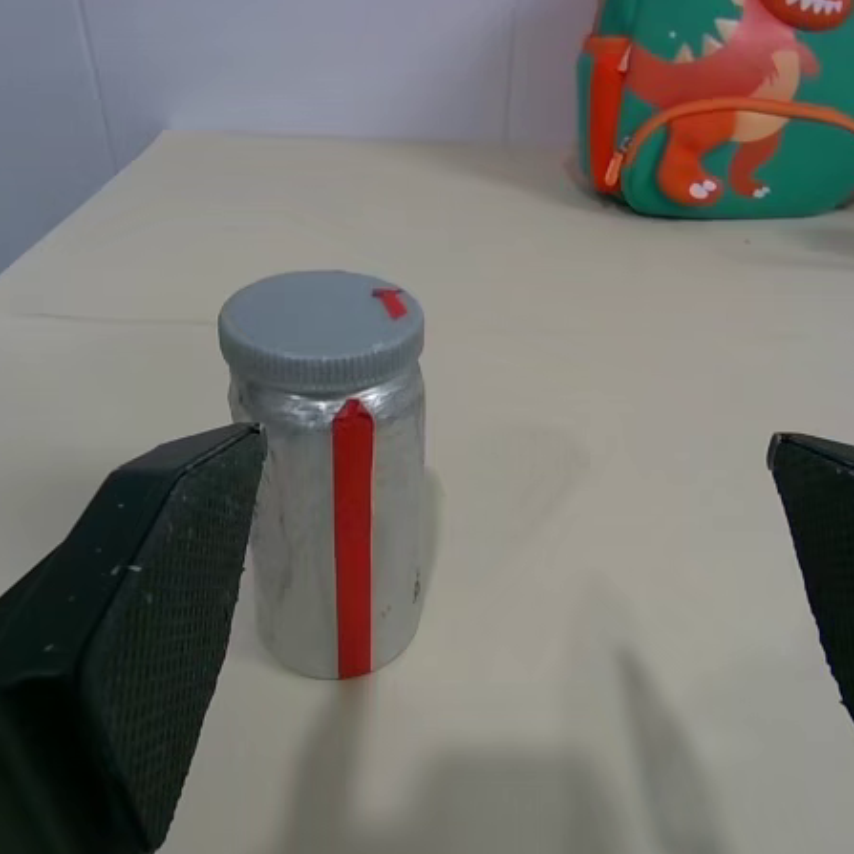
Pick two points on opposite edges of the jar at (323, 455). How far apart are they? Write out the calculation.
True size ≈ 11.7 cm
Edges: (319, 272), (329, 679)
Apparent size = sqrt((329 - 319)^2 + (679 - 272)^2) = 407 px
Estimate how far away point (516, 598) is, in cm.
25.2
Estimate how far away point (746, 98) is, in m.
0.56
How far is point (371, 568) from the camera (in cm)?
20.3
